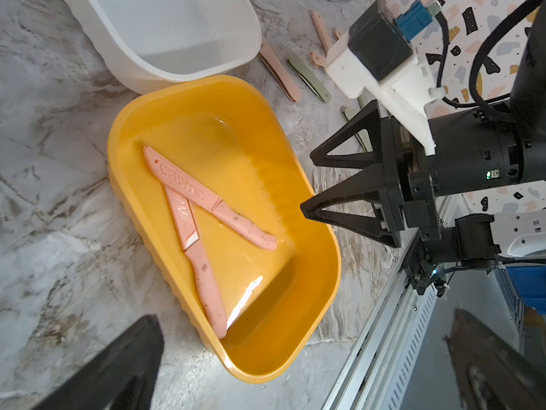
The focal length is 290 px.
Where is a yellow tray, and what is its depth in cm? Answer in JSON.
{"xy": [208, 122], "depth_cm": 32.2}
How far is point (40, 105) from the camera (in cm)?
22.8
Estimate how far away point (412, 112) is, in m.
0.181
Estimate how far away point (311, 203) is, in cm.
23.4
